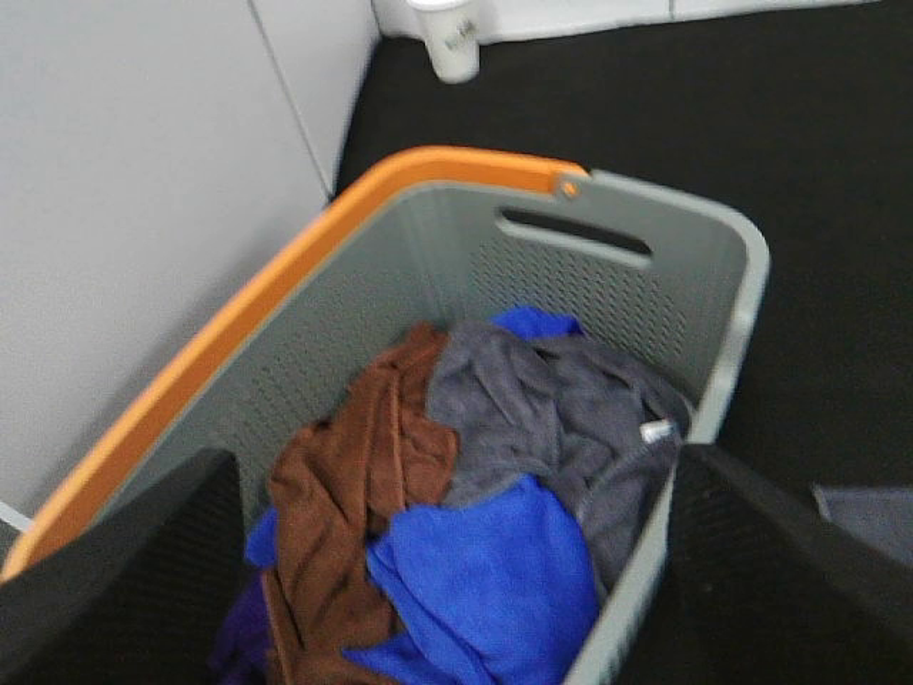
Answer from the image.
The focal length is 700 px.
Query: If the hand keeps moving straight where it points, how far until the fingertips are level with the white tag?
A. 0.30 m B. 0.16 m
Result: A. 0.30 m
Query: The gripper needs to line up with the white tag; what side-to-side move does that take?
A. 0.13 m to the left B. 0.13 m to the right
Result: B. 0.13 m to the right
